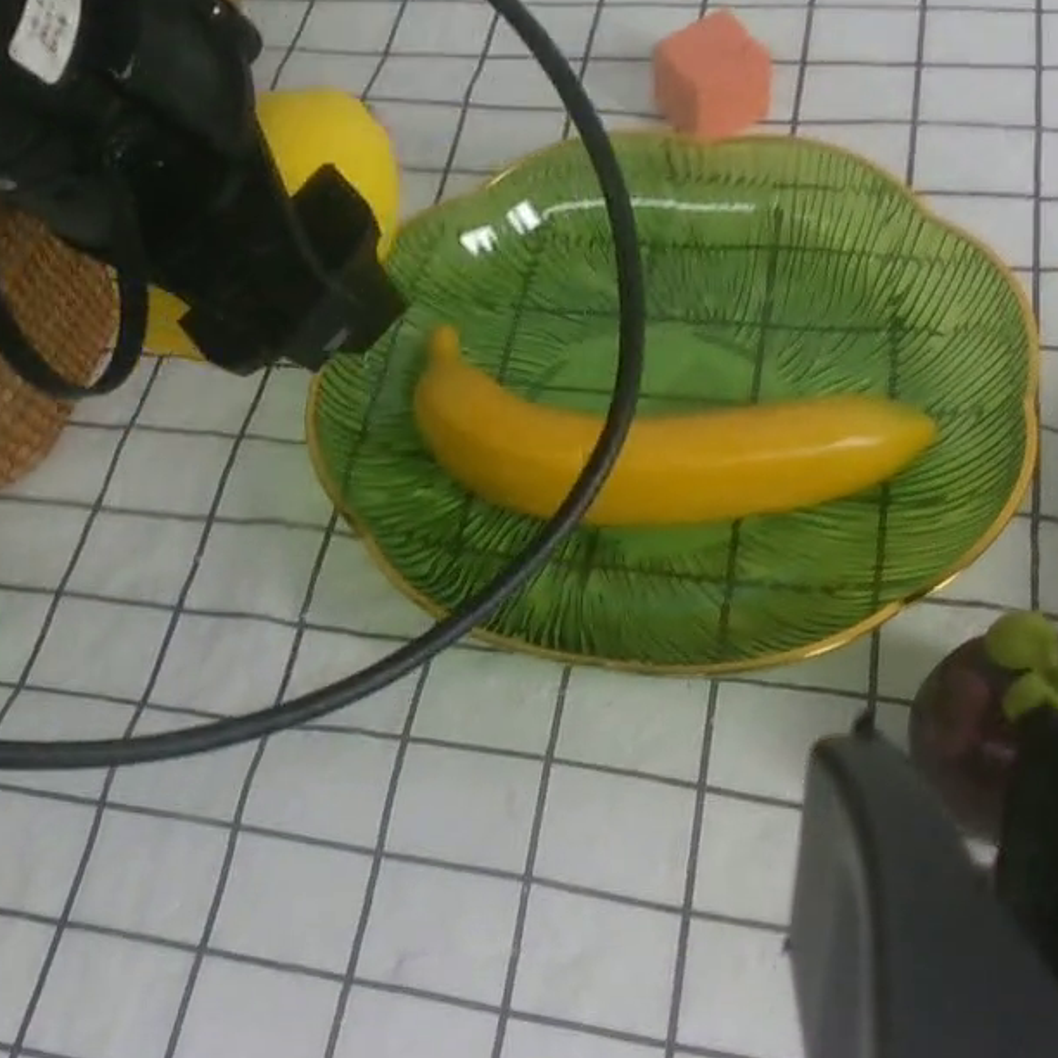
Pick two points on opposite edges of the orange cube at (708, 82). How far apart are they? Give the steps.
Actual size ≈ 5.0 cm
Endpoints: (658, 108), (766, 52)
Apparent size = √((766 - 658)² + (108 - 52)²) = 122 px
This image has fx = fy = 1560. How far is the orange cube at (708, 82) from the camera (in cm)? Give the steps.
Distance from the camera = focal length × actual size / apparent size = 1560 × 5.0 / 122 = 63.9 cm
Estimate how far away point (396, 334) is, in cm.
63.1
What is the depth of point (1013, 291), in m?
0.55
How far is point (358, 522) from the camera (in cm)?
55.1
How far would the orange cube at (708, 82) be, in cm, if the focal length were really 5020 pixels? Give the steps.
Distance from the camera = focal length × actual size / apparent size = 5020 × 5.0 / 122 = 205.7 cm
